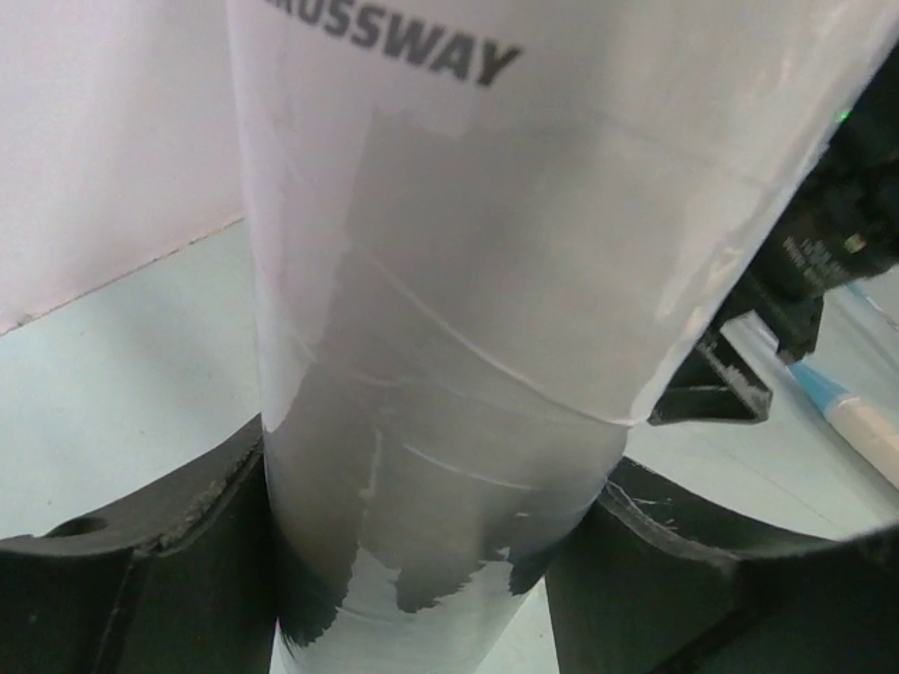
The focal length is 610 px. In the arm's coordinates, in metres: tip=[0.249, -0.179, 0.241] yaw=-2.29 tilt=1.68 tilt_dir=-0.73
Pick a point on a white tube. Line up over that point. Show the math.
White tube: pixel (865, 428)
Going straight down, the gripper lands: below the picture
Offset right in the picture ≈ 0.269 m
Offset up in the picture ≈ 0.142 m
Picture right, in the arm's axes = (cos(yaw), sin(yaw)) = (cos(-2.29), sin(-2.29)) = (-0.659, -0.752)
Picture up, in the arm's axes = (-sin(yaw), cos(yaw)) = (0.752, -0.659)
Move = offset right * picture right + offset up * picture up = 0.269 * (-0.659, -0.752) + 0.142 * (0.752, -0.659) = (-0.070, -0.296) m
Goal = tip + move = (0.249, -0.179) + (-0.070, -0.296) = (0.179, -0.475) m
Distance to move = sqrt((-0.070)^2 + (-0.296)^2) = 0.304 m
Already lined up (within 0.02 m)? 0.304 >= 0.02, so no
